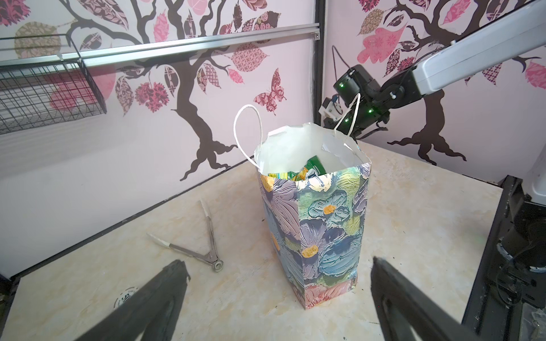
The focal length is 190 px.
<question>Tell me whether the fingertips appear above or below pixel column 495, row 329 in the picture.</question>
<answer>Above.</answer>
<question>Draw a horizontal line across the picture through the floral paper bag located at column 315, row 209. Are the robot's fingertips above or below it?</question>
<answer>Below.</answer>
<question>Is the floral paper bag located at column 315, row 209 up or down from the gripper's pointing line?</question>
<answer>Down.</answer>
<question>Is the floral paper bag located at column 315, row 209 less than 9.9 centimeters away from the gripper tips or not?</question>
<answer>No.</answer>
